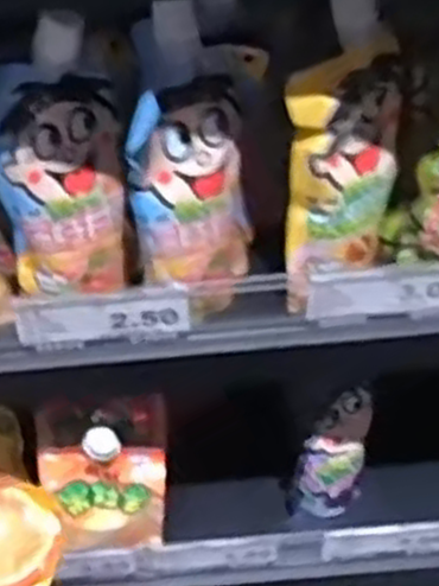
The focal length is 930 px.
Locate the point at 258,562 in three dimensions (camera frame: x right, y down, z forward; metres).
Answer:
(0.030, 0.207, 0.692)

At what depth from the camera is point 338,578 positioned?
0.741m

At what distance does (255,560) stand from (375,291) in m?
0.281

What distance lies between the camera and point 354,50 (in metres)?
0.428

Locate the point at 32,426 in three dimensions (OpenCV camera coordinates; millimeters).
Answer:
(-134, 96, 651)

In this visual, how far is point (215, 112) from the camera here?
1.451 feet

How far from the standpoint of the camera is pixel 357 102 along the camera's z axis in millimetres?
439

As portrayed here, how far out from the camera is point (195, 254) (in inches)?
18.85

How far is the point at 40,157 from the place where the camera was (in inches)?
17.58

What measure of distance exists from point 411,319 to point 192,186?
0.155 metres

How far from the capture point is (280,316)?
51.6 centimetres

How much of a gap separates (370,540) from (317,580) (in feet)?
0.229

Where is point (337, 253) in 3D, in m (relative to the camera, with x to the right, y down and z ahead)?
(0.062, -0.020, 0.498)

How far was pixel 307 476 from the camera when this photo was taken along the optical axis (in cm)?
69.5

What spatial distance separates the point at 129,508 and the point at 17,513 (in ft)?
0.765

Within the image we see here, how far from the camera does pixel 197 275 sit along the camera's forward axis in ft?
1.603

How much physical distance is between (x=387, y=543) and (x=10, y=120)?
44.1 cm

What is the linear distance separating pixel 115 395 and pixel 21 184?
25.4 centimetres
